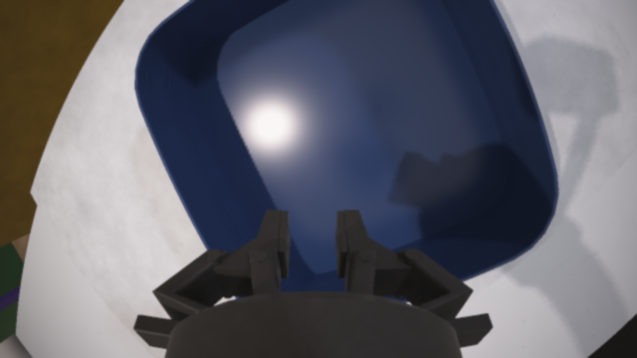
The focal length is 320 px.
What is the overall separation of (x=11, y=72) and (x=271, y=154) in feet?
1.857

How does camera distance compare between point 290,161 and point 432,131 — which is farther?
point 290,161

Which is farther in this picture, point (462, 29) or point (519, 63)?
point (462, 29)

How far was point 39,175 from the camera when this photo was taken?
0.321 meters

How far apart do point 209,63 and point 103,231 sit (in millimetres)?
240

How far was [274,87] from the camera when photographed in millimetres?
236

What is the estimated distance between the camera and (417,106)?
221 mm

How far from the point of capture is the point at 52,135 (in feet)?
0.983

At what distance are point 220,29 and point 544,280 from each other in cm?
35.7

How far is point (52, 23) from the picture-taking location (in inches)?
14.71

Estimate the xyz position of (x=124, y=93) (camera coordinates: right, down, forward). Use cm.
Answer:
(-19.2, -8.5, 26.5)

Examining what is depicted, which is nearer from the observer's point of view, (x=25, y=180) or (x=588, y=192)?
(x=588, y=192)

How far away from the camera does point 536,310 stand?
9.50 inches

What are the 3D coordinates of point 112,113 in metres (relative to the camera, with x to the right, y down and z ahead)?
(-0.212, -0.067, 0.273)

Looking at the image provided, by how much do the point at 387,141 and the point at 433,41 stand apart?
8.4 centimetres

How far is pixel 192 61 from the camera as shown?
230 millimetres

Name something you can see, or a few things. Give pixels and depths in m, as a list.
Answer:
- bin (350, 128): 0.233 m

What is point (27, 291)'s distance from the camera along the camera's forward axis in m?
0.412
